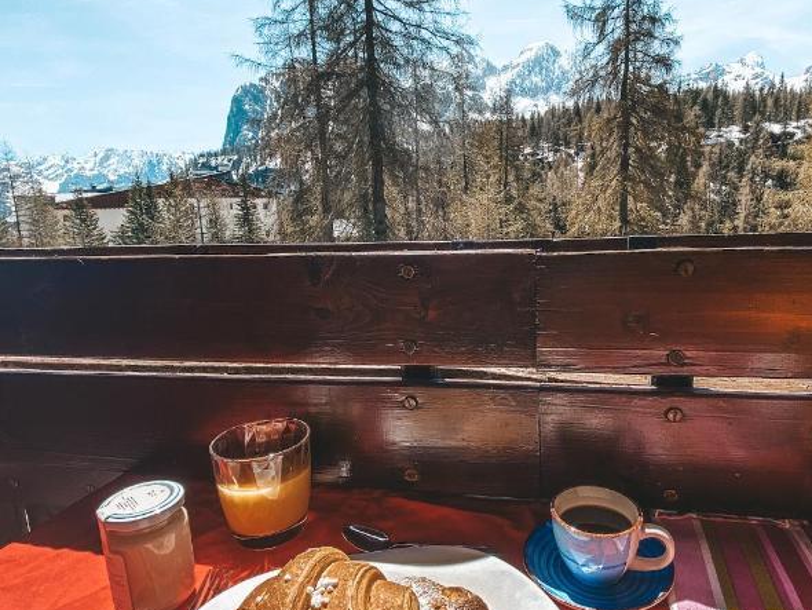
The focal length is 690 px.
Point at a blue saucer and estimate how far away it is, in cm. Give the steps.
Position in the image: (591, 595)
Edge pixels: (523, 562), (668, 594)
Span in the image = √((668 - 523)² + (594 - 562)²) = 148 px
True span ≈ 10.3 cm
Depth = focal length × true span / span in the image = 690 × 10.3 / 148 = 48.0 cm
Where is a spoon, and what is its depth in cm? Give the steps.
Position in the image: (388, 544)
Edge pixels: (342, 534), (494, 552)
Span in the image = √((494 - 342)² + (552 - 534)²) = 153 px
True span ≈ 11.9 cm
Depth = focal length × true span / span in the image = 690 × 11.9 / 153 = 53.7 cm
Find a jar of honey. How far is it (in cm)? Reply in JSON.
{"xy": [147, 548], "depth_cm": 46.3}
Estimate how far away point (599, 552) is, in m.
0.47
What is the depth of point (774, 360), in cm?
55.3
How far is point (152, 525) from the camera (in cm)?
45.8
